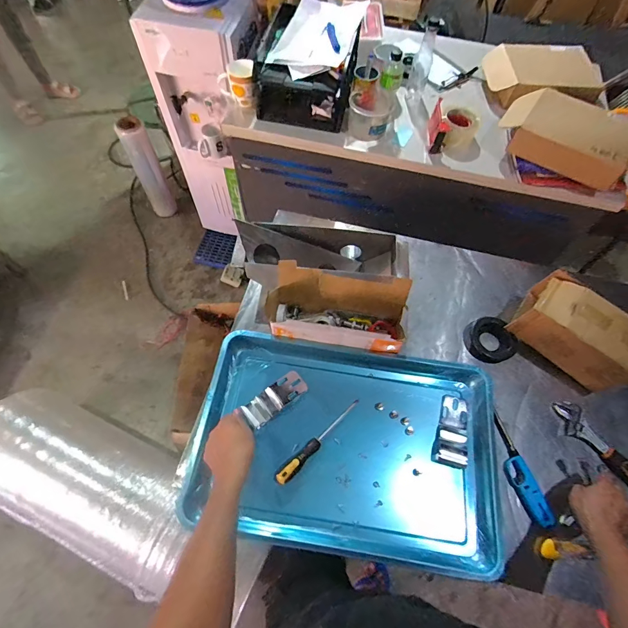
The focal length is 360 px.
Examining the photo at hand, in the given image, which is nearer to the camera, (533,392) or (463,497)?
(463,497)

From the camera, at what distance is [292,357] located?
803 millimetres

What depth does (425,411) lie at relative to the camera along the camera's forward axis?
2.566 feet

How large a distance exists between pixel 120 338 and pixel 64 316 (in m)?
0.302

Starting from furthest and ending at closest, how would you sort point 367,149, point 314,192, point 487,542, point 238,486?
point 314,192, point 367,149, point 487,542, point 238,486

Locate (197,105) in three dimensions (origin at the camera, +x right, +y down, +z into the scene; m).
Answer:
(-0.407, -0.729, 1.258)

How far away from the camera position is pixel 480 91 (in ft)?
3.587

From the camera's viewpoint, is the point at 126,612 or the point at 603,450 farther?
the point at 126,612

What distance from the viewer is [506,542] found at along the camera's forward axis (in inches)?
26.55

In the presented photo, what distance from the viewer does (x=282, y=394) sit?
0.793m

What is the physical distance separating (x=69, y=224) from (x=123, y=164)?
447 mm

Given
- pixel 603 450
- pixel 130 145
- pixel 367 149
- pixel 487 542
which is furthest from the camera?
pixel 130 145

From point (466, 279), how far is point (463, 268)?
3.3cm

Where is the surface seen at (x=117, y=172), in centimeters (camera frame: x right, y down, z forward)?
(-109.6, -79.1, 200.4)

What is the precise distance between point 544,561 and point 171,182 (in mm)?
2077

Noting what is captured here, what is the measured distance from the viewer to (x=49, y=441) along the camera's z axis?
1.147m

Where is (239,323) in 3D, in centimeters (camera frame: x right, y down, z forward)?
(-18.6, 2.5, 89.0)

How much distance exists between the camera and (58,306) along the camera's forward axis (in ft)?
5.533

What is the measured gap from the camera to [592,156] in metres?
0.865

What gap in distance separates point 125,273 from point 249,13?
1.213 m

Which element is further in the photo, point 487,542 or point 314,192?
point 314,192

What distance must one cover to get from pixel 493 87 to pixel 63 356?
193.3cm

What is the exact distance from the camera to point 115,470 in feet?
3.693
